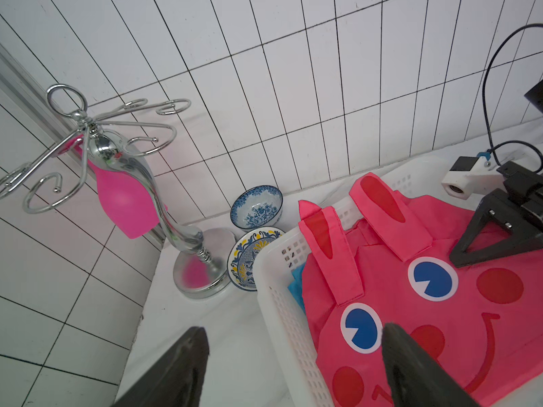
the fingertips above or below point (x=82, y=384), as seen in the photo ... above
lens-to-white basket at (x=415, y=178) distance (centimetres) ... 40.2
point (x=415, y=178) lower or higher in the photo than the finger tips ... higher
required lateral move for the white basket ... right
